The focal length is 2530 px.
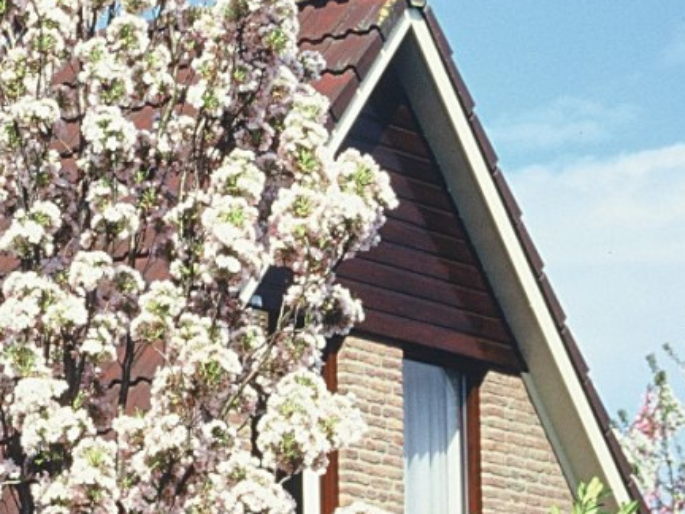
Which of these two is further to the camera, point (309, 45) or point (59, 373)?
point (309, 45)

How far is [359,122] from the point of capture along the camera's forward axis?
1845cm

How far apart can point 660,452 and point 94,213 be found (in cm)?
1143

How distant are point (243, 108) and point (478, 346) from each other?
7.40 m

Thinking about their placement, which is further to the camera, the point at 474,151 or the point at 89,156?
the point at 474,151

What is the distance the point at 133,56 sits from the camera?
12291 mm

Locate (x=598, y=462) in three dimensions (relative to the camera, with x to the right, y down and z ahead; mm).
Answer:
(2016, 1619, 20118)

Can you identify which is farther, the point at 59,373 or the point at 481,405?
the point at 481,405

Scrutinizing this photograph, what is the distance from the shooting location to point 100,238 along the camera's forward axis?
1228 centimetres

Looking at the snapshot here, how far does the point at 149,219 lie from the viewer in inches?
488

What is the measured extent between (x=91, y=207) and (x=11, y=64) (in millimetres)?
818

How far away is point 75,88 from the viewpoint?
41.8 ft

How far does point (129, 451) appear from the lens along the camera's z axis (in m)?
11.8

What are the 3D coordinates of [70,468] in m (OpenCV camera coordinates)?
(-1.26, 0.98, 11.72)

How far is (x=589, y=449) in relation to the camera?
20113 millimetres

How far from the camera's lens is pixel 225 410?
39.3ft

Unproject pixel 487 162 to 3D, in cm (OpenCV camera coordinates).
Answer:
(110, -72, 1931)

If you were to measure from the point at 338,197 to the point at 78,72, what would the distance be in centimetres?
158

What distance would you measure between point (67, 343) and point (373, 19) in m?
6.34

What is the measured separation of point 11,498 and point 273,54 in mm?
3101

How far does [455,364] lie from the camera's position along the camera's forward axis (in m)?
19.4
